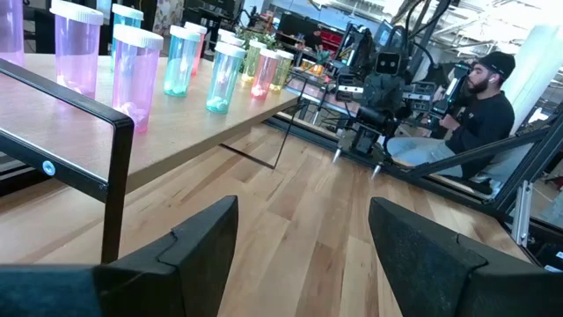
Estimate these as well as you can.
TCP lateral offset to the bottles	Left: 97 mm.
fingertips to the bottles along approach axis	78 mm.
fingers-to-bottles vertical offset, gripper frame	Up: 48 mm.
